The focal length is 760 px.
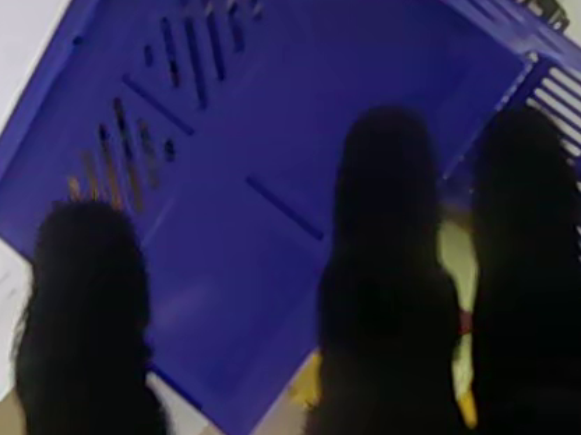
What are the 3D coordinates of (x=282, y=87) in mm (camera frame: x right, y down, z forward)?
(-1, -40, 233)

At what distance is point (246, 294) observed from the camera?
25.5 centimetres

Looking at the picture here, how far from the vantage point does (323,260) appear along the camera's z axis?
0.24 metres

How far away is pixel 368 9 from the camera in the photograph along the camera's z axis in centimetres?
21.8

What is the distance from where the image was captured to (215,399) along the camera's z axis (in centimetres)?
27.0

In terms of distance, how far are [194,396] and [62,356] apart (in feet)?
0.54

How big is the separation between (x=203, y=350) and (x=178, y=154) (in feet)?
0.22

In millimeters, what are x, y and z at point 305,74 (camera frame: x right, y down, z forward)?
(5, -43, 229)

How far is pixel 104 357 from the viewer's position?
0.375 ft

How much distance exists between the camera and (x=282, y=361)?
0.844ft

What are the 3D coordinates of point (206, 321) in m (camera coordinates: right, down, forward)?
(-0.026, 0.033, 0.263)

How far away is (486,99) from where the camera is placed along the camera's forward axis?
0.694 feet

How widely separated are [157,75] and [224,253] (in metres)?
0.06

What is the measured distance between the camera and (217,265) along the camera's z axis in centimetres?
25.7

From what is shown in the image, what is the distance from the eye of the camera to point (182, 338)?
0.27 meters
